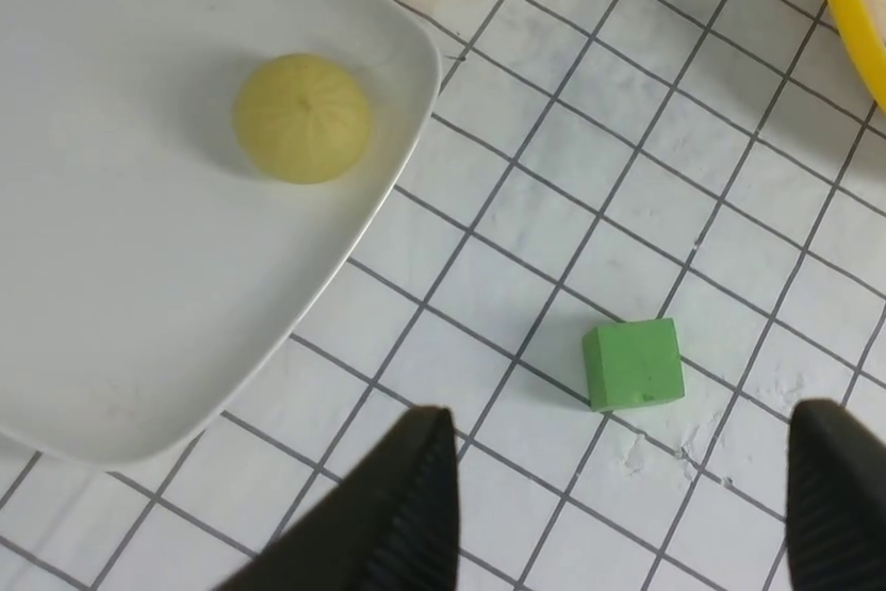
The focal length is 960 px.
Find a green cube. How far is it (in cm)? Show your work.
Pixel: (633, 365)
Edges: (628, 323), (639, 405)
Size in pixels = sqrt((639 - 628)^2 + (405 - 323)^2) = 83 px
True size ≈ 3.5 cm
Depth = focal length * true size / size in pixels = 960 * 3.5 / 83 = 40.5 cm
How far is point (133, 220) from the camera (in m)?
0.413
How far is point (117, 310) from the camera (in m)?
0.401
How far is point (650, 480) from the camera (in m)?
0.428
